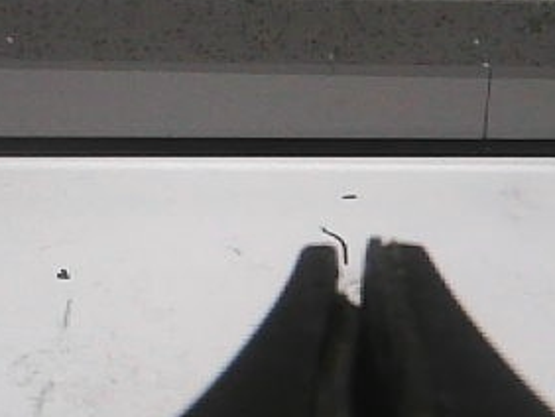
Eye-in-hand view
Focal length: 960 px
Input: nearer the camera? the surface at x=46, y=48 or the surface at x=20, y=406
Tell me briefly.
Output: The nearer one is the surface at x=20, y=406.
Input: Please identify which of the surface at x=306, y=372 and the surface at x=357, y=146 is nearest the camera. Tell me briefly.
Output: Should be the surface at x=306, y=372.
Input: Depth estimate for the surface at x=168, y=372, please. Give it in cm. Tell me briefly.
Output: It's 39.0 cm away.
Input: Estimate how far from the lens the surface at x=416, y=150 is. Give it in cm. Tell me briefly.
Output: 54.9 cm.
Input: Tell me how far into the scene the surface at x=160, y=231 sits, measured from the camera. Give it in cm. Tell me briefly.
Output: Estimated at 47.8 cm.
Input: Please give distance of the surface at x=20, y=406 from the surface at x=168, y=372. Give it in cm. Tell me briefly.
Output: Estimated: 5.4 cm.
